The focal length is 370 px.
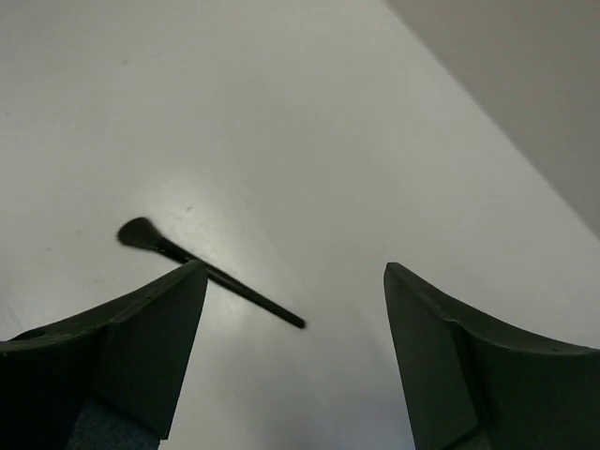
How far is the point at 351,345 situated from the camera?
30.4 centimetres

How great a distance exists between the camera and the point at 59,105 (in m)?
0.343

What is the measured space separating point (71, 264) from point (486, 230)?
366 millimetres

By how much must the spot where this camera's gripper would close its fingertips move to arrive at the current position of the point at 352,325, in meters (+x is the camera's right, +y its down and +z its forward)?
(0.042, 0.068, 0.159)

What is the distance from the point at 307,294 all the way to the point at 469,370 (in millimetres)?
246

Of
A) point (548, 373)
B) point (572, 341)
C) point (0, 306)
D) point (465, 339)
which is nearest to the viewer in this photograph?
point (548, 373)

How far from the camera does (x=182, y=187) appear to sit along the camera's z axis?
0.330m

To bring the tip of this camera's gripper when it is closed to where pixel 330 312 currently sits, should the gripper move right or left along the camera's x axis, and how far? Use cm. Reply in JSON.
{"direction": "right", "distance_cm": 2.4}

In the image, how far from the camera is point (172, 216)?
1.057ft

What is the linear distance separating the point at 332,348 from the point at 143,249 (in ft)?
0.585

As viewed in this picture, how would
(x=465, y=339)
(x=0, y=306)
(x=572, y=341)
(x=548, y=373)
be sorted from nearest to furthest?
(x=548, y=373)
(x=465, y=339)
(x=0, y=306)
(x=572, y=341)

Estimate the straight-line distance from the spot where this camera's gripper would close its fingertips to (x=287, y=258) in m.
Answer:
0.172

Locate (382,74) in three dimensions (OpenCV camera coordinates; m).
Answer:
(0.077, -0.154, 0.381)

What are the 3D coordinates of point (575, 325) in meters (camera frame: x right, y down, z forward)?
(0.236, 0.092, 0.322)

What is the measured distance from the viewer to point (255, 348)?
0.297 m

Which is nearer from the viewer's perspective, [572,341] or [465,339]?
[465,339]

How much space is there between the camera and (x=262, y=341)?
0.299m

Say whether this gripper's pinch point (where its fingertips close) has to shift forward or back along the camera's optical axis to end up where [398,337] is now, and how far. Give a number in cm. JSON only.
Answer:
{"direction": "back", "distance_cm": 2.2}

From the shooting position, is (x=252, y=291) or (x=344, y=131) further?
(x=344, y=131)

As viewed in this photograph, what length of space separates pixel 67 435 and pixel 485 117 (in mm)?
412

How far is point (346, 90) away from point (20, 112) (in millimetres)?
310

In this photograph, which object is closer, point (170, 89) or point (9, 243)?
point (9, 243)

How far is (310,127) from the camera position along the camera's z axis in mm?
358

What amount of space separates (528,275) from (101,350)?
0.354 m

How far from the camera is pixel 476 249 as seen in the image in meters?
0.335

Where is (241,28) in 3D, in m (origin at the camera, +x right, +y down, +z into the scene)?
(-0.070, -0.204, 0.384)

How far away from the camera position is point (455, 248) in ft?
1.097
